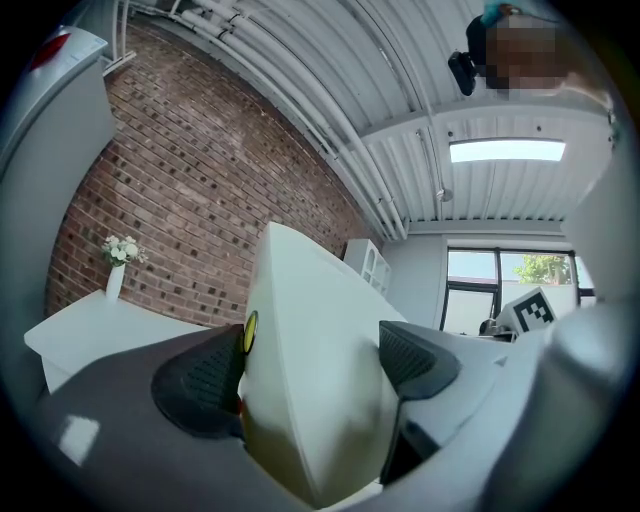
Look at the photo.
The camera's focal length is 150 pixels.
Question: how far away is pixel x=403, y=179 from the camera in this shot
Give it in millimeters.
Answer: Depth: 1763 millimeters.

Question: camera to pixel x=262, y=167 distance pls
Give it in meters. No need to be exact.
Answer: 1.02 meters or so.

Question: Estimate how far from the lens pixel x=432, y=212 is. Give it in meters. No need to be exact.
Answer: Its depth is about 2.07 meters.

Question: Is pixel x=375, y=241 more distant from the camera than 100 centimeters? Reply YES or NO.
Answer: YES

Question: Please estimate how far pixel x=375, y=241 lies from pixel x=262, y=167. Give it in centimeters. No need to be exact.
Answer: 207 centimeters

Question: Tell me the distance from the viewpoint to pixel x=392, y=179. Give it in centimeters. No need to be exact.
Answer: The depth is 182 centimeters.

